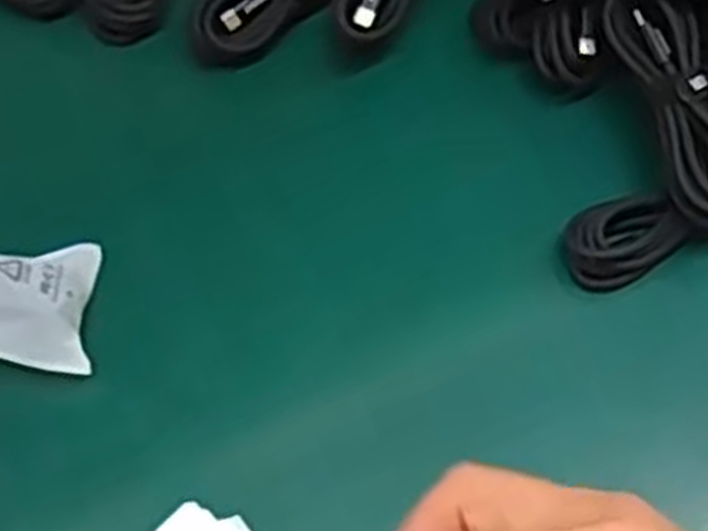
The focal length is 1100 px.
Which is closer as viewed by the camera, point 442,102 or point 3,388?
point 3,388

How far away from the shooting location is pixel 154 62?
49.4 centimetres

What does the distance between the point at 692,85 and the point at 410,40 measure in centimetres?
12.7

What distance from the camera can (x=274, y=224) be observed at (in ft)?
1.495

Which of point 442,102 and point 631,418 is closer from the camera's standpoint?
point 631,418

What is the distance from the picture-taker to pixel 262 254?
1.478 ft

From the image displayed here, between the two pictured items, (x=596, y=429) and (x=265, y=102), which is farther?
(x=265, y=102)

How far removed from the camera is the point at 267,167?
0.466 metres

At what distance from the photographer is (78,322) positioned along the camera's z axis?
0.428m

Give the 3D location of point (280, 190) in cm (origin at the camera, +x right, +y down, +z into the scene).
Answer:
(-3.1, -3.1, 46.2)

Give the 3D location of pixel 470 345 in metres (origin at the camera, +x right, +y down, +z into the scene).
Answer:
(0.046, 0.031, 0.432)

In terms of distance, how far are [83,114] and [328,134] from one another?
0.106 meters

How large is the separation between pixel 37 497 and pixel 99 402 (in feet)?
0.136

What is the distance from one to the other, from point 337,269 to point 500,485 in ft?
0.481

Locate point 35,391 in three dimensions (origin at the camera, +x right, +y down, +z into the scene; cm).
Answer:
(-12.1, 4.8, 42.1)

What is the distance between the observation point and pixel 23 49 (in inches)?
19.72

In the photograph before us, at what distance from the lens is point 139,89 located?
1.592 ft

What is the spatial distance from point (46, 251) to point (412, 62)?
17.6 cm

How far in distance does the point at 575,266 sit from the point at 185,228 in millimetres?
160

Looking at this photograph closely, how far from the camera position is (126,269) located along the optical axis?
446 mm

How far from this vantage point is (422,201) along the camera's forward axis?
457 mm
